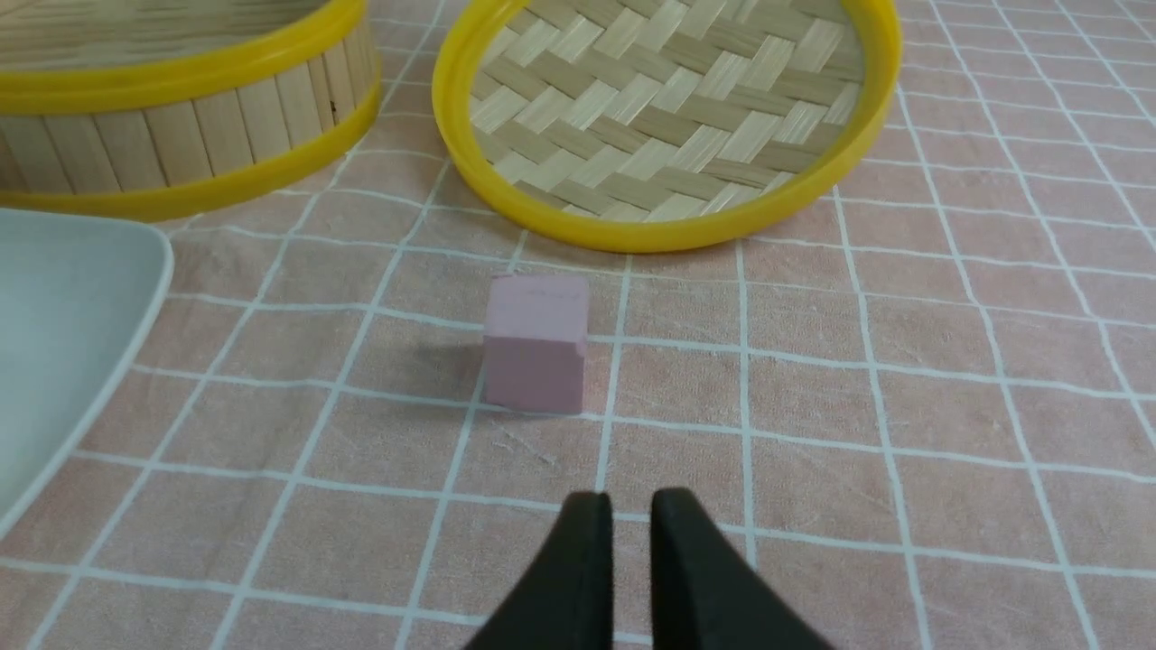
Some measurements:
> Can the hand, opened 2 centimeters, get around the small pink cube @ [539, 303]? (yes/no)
no
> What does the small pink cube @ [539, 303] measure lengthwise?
4.8 centimeters
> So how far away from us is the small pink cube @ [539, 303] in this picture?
27.9 centimeters
